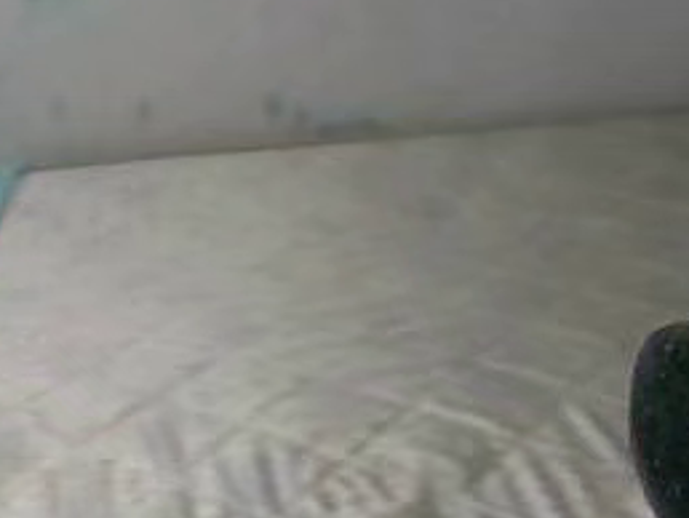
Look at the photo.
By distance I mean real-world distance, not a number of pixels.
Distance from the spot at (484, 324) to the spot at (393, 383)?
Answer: 13.1 cm
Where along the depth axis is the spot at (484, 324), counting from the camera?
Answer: 99.1 cm
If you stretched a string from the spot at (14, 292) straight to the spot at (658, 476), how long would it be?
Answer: 104.1 cm
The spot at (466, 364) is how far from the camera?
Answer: 92.6 cm
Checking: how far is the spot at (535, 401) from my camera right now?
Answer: 87.2 cm
